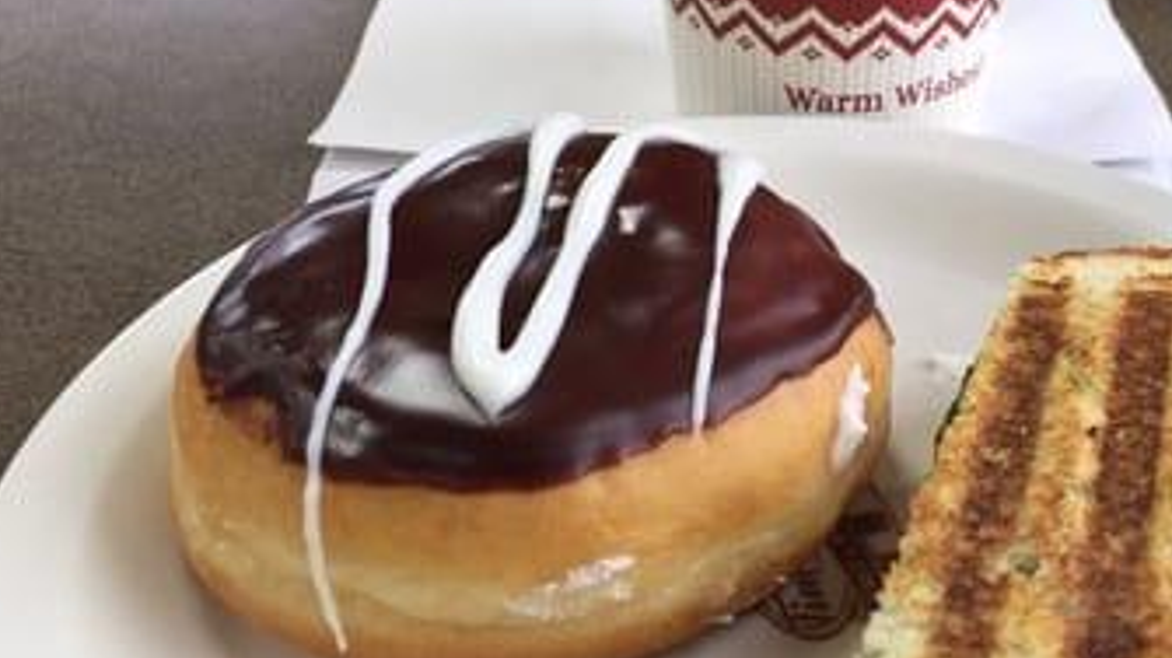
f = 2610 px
distance camera the point at (x=281, y=582)
(in inches) Roughly is fine. Reply in plain English. -> Relative to the camera, the point at (x=281, y=582) sits at a depth of 14 inches.
I want to know how far the chocolate glaze topping is from the camera. (in inches) Roughly is fine. Reply in plain English. -> The range from the camera to the chocolate glaze topping is 14 inches.
How much distance separates the camera from the chocolate glazed donut? (in inches) Roughly is fine. Reply in plain English. -> Looking through the camera, the chocolate glazed donut is about 13 inches away.
Does the gap between the lens and the white paper napkin @ (x=624, y=71) exceed 10 inches? -> Yes.
What's the camera depth reading for the point at (x=85, y=50)? (in inches) Roughly is fine. Reply in plain English. -> The point at (x=85, y=50) is at a depth of 20 inches.
Depth of the point at (x=579, y=386) from the viewer? (in inches) Roughly is fine. Reply in plain English. -> The point at (x=579, y=386) sits 14 inches from the camera.
Camera distance of the point at (x=725, y=8)? (in inches) Roughly is fine. Reply in plain English. -> Along the camera's viewing axis, the point at (x=725, y=8) is 18 inches out.
